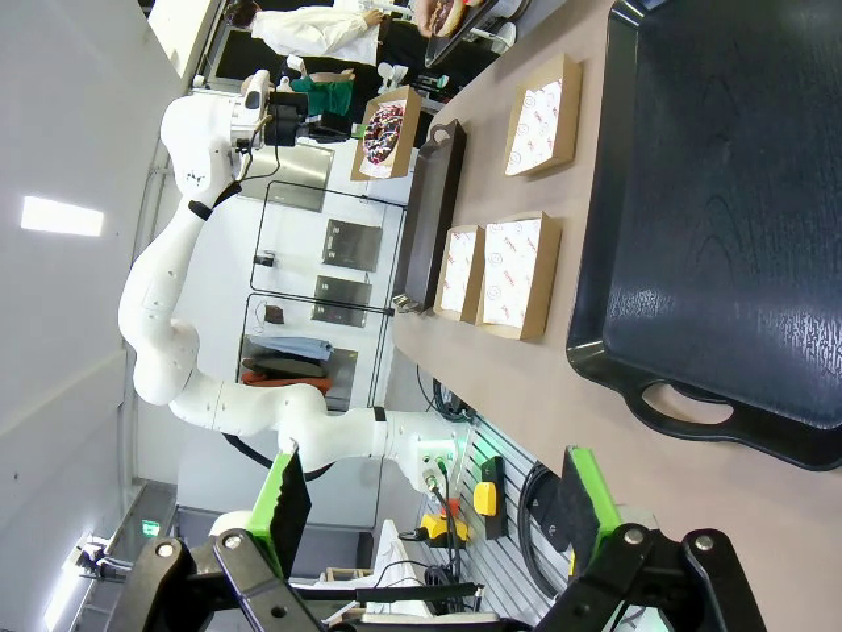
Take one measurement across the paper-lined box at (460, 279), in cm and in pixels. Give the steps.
Physical span ≈ 14.6 cm
Opposite edges: (453, 319), (470, 226)
Span in the image = √((470 - 453)² + (319 - 226)²) = 95 px
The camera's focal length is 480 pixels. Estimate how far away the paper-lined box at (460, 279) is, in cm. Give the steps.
Distance = focal length · physical span / span in the image = 480 · 14.6 / 95 = 73.8 cm
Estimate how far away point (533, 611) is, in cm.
64.8
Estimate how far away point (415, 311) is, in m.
0.948
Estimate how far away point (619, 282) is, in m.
0.391
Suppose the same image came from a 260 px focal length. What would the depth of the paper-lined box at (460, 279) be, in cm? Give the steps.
Distance = focal length · physical span / span in the image = 260 · 14.6 / 95 = 40.0 cm
